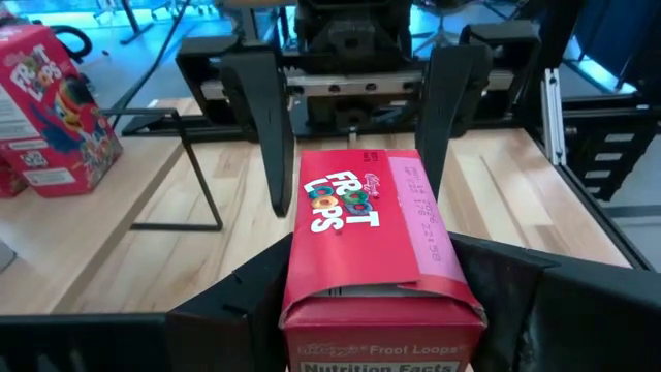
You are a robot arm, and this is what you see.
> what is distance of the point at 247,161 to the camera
About 59.2 centimetres.
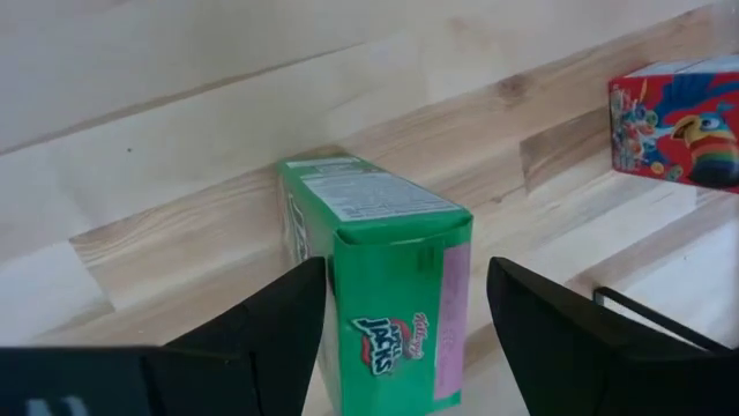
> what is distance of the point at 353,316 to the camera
About 10.2 centimetres.
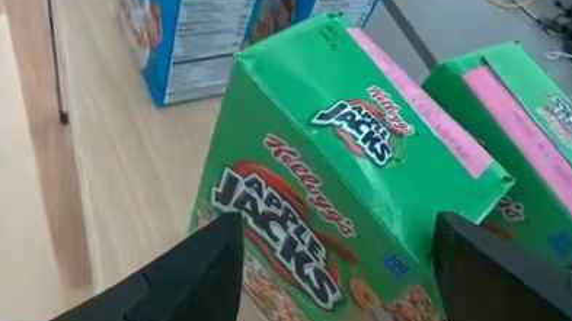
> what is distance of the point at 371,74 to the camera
About 12.2 centimetres.
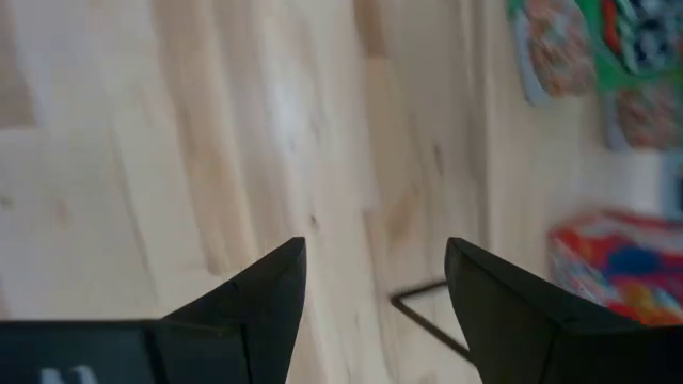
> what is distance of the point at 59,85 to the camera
About 24.4 centimetres.
